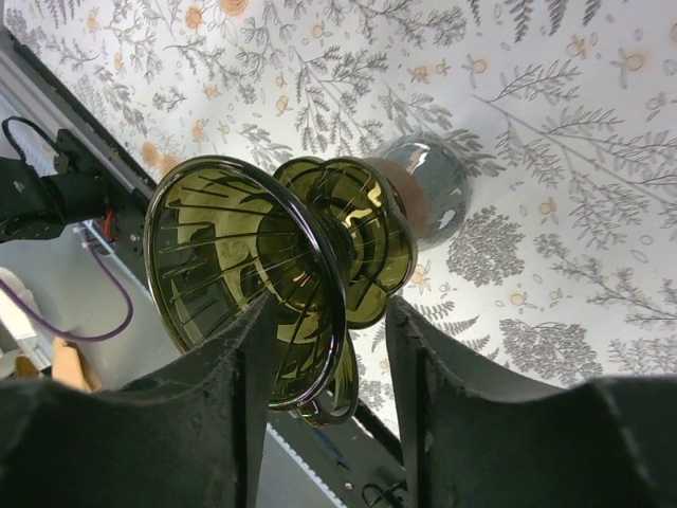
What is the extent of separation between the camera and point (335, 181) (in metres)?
0.21

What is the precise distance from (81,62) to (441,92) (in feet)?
1.48

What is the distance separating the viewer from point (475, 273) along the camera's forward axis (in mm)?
325

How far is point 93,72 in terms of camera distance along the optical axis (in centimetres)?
49.2

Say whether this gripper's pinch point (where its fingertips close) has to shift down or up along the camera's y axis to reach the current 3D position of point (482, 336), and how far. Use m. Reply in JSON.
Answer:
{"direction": "down", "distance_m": 0.048}

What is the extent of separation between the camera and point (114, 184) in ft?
1.71

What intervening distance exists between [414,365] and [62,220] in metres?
0.52

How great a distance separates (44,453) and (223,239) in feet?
0.57

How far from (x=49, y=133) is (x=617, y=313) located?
0.70 metres

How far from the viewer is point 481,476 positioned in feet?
0.20

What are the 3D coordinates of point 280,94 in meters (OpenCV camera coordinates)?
(-0.050, -0.143, 0.368)

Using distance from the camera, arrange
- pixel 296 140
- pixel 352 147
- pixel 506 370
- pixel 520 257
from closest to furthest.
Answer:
1. pixel 506 370
2. pixel 520 257
3. pixel 352 147
4. pixel 296 140

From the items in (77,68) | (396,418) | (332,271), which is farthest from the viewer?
(77,68)

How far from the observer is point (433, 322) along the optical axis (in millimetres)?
357

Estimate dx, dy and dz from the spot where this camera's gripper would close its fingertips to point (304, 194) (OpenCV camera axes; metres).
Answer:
(-0.015, -0.049, 0.063)

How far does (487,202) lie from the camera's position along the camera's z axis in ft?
1.00

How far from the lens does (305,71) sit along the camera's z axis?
349mm

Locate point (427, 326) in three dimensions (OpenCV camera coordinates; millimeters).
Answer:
(24, 19, 111)

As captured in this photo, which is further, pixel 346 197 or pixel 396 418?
pixel 396 418

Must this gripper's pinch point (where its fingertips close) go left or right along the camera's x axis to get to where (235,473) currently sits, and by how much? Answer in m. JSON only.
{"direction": "left", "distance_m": 0.019}

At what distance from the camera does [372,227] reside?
0.20 metres

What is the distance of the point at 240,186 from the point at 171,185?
0.03 meters

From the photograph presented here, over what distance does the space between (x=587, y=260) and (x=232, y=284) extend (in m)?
0.24

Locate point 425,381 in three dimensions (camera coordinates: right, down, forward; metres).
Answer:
(0.018, 0.026, 0.086)

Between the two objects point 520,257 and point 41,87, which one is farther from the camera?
point 41,87

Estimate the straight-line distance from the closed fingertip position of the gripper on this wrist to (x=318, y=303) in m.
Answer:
0.05

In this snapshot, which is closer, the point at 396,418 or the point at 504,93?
the point at 504,93
